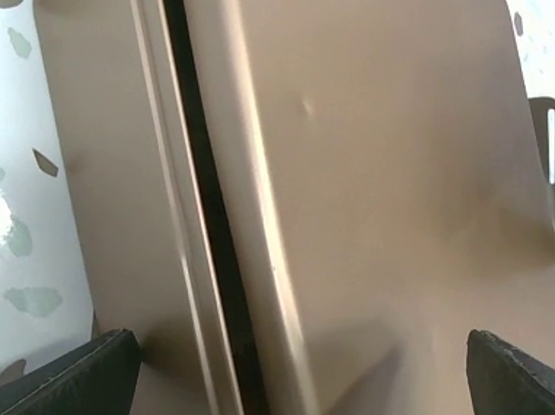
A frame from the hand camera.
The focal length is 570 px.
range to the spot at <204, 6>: 0.132 m
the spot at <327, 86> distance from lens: 0.149 m
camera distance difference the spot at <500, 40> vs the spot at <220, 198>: 0.105 m
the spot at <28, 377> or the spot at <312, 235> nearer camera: The spot at <28, 377>
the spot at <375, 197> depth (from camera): 0.156 m
